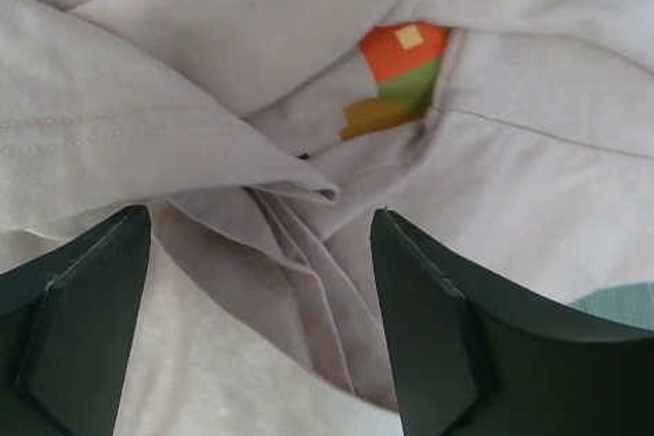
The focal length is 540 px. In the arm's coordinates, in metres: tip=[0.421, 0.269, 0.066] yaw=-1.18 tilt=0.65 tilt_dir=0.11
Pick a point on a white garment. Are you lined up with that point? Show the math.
White garment: pixel (152, 47)
Spot straight below the gripper: (247, 204)
Error right in the picture ≈ -0.025 m
Error up in the picture ≈ 0.046 m
Picture right, in the arm's axes = (cos(yaw), sin(yaw)) = (cos(-1.18), sin(-1.18)) = (0.381, -0.925)
Picture up, in the arm's axes = (-sin(yaw), cos(yaw)) = (0.925, 0.381)
Move = error right × picture right + error up × picture up = -0.025 × (0.381, -0.925) + 0.046 × (0.925, 0.381) = (0.033, 0.041) m
Goal = tip + move = (0.421, 0.269) + (0.033, 0.041) = (0.454, 0.310) m
Distance to move = √(0.033² + 0.041²) = 0.053 m
Lined up (within 0.02 m)? 0.053 ≥ 0.02, so no
